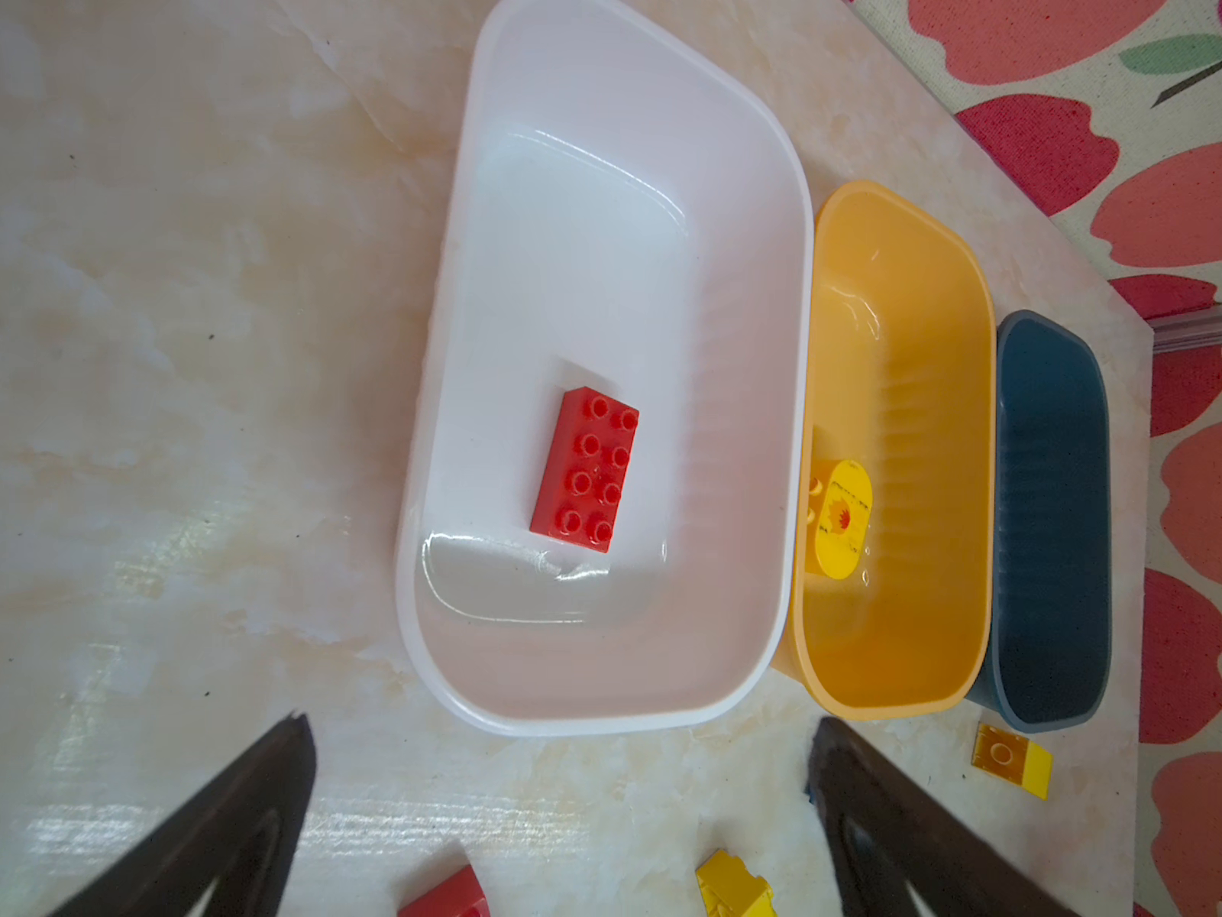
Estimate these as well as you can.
If the camera pans left, will the yellow tub at column 884, row 641 drift toward the middle of the frame?
Answer: no
To get the yellow tub at column 884, row 641 centred in the shot as soon as possible, should the camera turn right or left?
Answer: right
